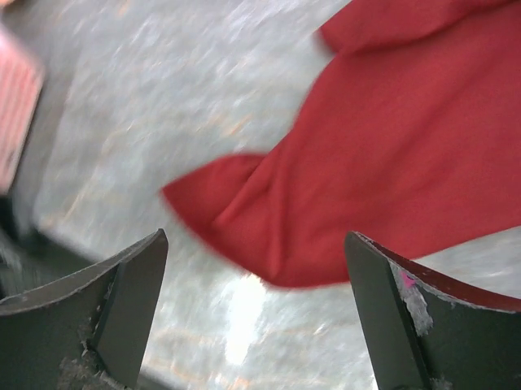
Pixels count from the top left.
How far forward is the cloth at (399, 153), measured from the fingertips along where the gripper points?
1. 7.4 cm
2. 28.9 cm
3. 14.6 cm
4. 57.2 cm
3.
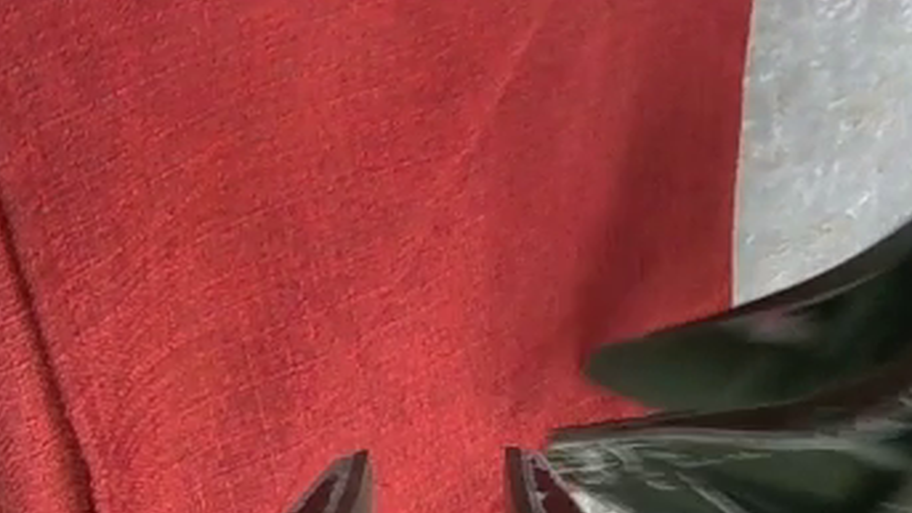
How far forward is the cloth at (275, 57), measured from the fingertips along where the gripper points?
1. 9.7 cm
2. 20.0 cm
1.
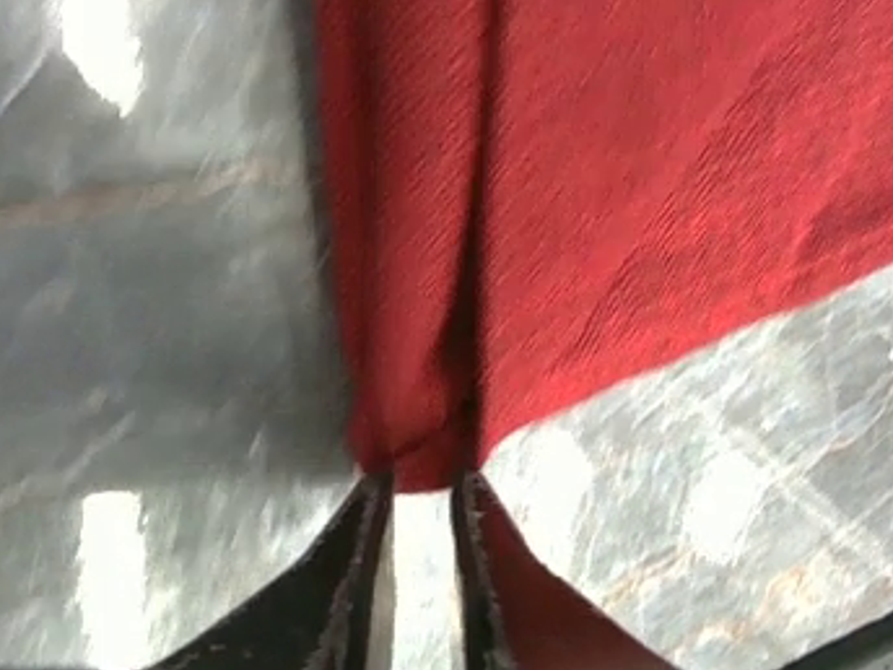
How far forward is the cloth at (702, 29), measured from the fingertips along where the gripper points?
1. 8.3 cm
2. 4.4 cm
2.
